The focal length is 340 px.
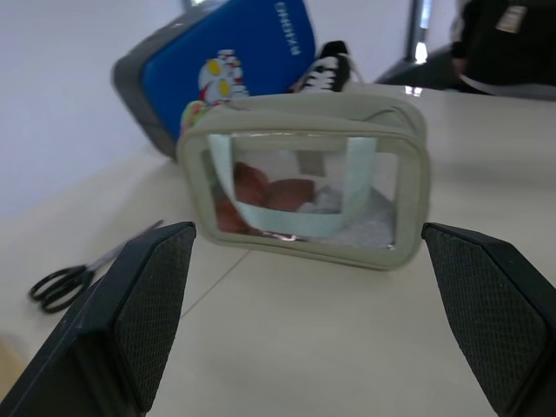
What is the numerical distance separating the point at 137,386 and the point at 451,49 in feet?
2.994

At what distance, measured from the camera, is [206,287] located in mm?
364

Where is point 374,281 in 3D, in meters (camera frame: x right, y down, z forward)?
(0.096, 0.070, 0.338)

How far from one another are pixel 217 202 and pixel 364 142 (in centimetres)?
17.9

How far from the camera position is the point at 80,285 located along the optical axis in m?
0.392

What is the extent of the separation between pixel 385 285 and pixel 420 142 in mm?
141

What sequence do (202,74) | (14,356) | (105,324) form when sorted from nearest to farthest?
(105,324)
(14,356)
(202,74)

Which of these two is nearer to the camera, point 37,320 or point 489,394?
point 489,394

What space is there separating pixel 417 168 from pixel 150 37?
1.495ft

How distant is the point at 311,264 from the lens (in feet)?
1.208

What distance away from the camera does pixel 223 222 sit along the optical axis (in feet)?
1.303

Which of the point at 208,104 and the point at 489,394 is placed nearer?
the point at 489,394

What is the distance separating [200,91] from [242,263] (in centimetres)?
28.1

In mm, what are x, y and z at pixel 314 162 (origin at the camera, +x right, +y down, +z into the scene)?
(34, -44, 319)

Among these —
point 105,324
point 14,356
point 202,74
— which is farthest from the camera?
point 202,74

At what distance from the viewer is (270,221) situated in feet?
1.172

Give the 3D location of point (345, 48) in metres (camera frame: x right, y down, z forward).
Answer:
(0.136, -0.328, 0.688)

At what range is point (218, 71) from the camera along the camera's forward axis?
0.526 m

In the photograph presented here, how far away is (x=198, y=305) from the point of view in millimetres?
345

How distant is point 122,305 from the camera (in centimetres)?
6.0

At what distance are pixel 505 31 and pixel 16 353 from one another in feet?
2.976

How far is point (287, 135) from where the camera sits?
1.025ft
